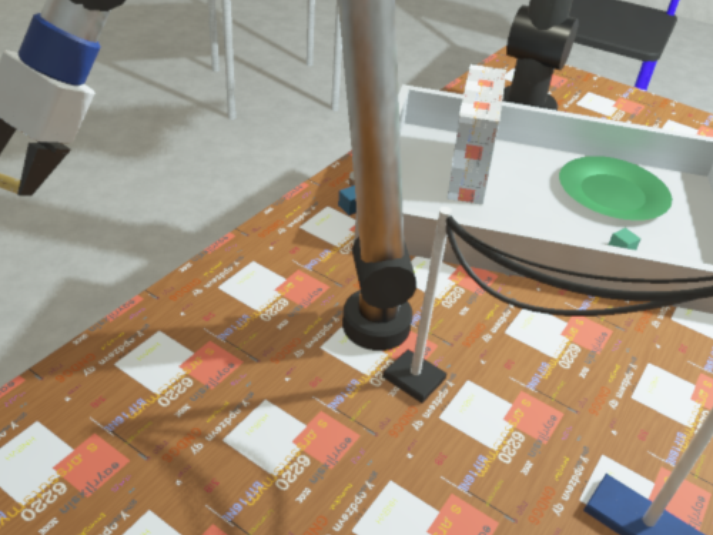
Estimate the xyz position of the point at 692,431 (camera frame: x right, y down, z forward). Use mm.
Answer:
(405, 198, 843)

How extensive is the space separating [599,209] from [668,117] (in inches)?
17.61

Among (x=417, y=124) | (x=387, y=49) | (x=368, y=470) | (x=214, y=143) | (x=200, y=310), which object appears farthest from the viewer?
(x=214, y=143)

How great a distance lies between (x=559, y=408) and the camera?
0.856 metres

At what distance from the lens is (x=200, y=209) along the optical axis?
82.56 inches

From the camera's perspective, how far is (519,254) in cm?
101.2

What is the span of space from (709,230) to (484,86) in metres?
0.445

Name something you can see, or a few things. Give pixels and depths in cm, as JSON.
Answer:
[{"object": "box", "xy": [476, 134], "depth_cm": 108.2}, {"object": "plate", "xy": [615, 187], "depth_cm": 122.6}]

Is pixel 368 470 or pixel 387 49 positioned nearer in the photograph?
pixel 387 49

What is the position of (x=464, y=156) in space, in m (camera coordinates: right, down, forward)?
(0.171, -0.177, 1.111)

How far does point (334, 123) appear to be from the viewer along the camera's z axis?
8.318ft

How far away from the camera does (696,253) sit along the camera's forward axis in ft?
3.629

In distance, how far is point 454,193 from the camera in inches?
45.62

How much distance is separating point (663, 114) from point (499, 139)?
16.10 inches

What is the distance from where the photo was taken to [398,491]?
2.484ft

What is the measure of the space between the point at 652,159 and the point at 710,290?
805 mm

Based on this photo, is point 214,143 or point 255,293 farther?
point 214,143

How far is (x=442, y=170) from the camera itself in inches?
48.64
